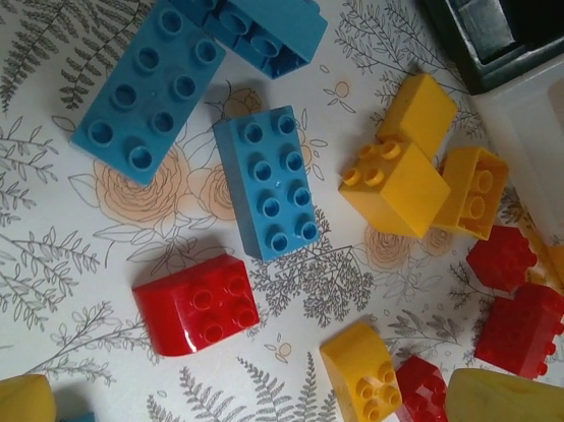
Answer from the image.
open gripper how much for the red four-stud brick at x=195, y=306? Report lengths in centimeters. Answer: 3.4 centimeters.
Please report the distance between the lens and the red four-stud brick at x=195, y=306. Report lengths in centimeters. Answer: 16.3 centimeters.
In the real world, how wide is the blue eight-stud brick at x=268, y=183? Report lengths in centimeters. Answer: 3.6 centimeters.
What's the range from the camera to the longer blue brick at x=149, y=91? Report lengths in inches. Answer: 5.8 inches.
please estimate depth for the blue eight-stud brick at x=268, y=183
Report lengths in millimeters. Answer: 173 millimeters.
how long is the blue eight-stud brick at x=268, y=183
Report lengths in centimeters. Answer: 6.2 centimeters.
